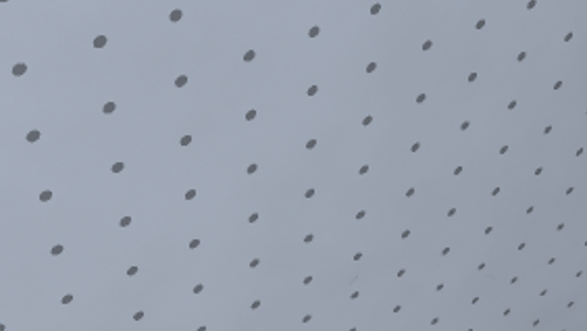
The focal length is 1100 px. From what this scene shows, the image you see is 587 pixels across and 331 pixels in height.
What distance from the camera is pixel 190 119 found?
0.330m

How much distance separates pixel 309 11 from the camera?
1.083ft

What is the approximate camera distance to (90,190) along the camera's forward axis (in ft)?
1.064

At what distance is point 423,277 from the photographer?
0.460m

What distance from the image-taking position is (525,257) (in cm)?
49.9

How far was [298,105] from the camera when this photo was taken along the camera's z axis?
35.2cm
